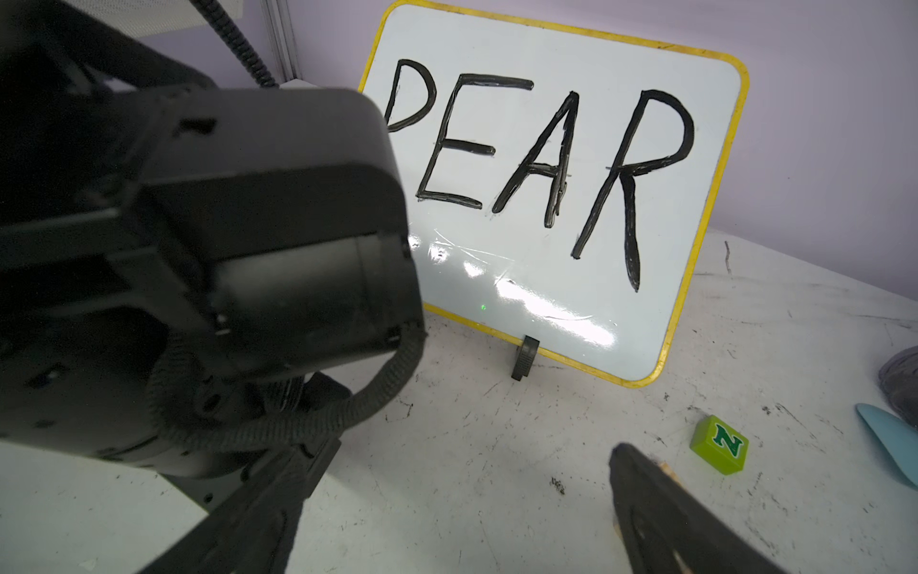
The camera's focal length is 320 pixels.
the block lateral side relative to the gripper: right
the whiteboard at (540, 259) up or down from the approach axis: down
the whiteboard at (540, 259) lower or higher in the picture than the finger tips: higher
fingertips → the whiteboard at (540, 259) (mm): 223
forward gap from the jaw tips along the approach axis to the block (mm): 116
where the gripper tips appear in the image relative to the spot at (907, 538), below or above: above
